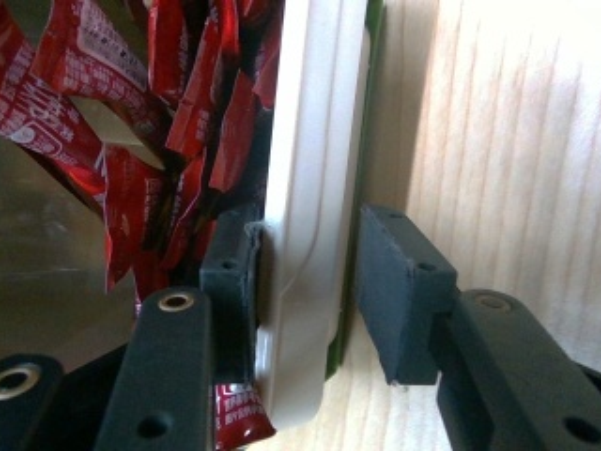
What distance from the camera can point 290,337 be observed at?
91 millimetres

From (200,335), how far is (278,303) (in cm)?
2.8

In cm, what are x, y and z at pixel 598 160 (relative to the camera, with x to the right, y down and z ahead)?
(6.8, -1.5, 9.8)

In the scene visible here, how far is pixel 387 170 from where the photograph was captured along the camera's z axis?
0.149 m

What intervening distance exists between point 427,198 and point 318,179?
0.058 metres

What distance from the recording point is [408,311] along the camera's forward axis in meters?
0.076

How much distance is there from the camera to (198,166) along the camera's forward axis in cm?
10.5

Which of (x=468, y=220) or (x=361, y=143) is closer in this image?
(x=468, y=220)

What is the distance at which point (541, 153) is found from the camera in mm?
108

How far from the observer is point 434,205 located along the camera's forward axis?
13.3 centimetres

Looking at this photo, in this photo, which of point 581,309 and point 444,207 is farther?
point 444,207

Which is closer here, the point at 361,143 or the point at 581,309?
the point at 581,309

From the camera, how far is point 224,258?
0.079 metres

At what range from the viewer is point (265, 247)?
0.089 meters

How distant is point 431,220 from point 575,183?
41 millimetres

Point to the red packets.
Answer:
(156, 141)

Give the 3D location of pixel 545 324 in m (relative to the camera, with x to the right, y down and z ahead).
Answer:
(0.062, 0.025, 0.107)

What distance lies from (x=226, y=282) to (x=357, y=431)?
116 millimetres
